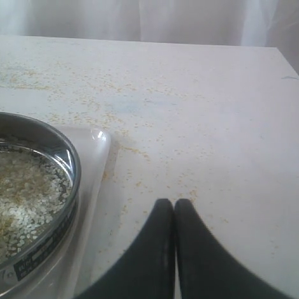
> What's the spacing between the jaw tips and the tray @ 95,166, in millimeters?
Roughly 254mm.
